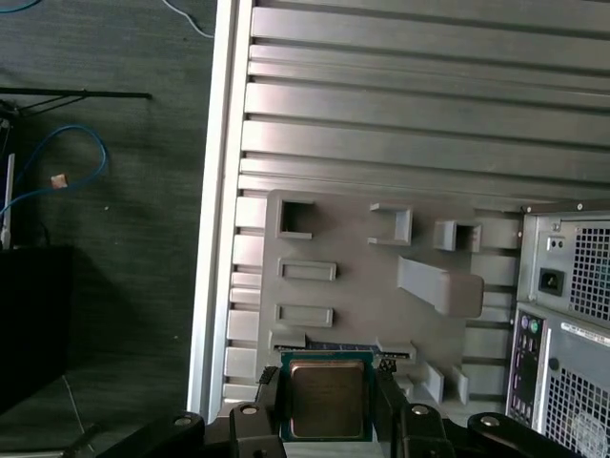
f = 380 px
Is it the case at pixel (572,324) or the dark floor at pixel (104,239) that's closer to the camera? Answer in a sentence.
It looks like the case is nearer.
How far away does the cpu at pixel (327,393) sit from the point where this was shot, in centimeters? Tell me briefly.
15.0cm, roughly.
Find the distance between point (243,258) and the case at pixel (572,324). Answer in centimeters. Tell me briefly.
Roughly 30.5cm.
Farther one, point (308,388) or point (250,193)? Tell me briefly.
Looks like point (250,193).
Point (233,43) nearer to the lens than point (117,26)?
yes
